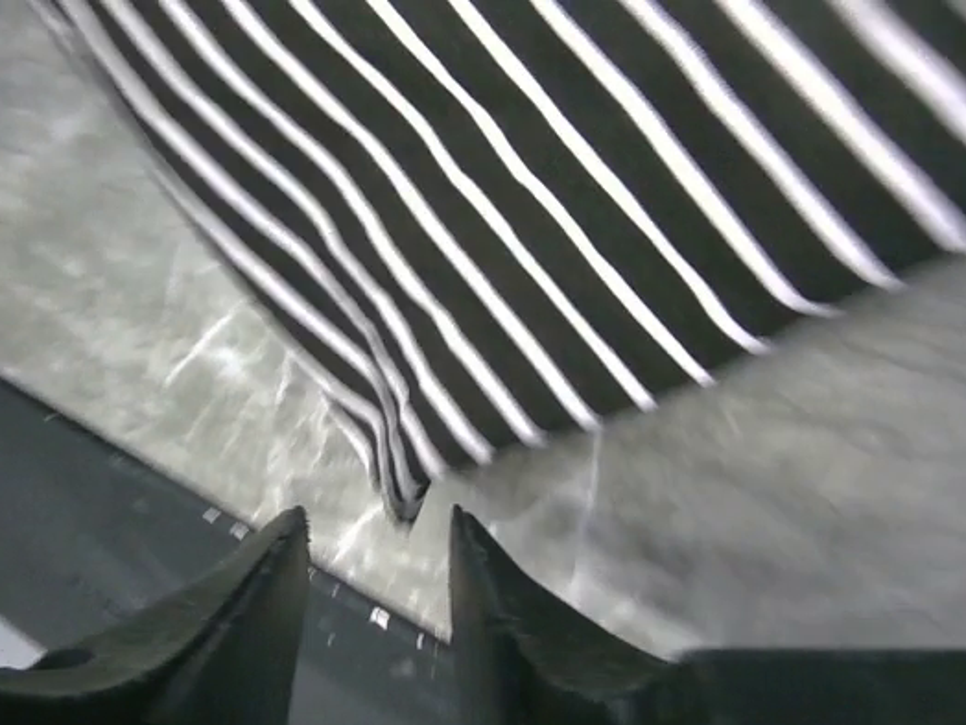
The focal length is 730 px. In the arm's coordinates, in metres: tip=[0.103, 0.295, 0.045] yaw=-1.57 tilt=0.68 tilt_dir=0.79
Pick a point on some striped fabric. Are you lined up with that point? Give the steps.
Striped fabric: pixel (517, 216)
Where the gripper would land, going straight down: (450, 467)
Error right in the picture: about 0.013 m
Error up in the picture: about 0.059 m
Picture right, in the arm's axes = (cos(yaw), sin(yaw)) = (cos(-1.57), sin(-1.57)) = (0.001, -1.000)
Picture up, in the arm's axes = (-sin(yaw), cos(yaw)) = (1.000, 0.001)
Move = error right * picture right + error up * picture up = 0.013 * (0.001, -1.000) + 0.059 * (1.000, 0.001) = (0.059, -0.013) m
Target = tip + move = (0.103, 0.295) + (0.059, -0.013) = (0.162, 0.282) m
Length of the move = sqrt(0.059^2 + (-0.013)^2) = 0.060 m
Lined up (within 0.02 m)? 0.060 >= 0.02, so no
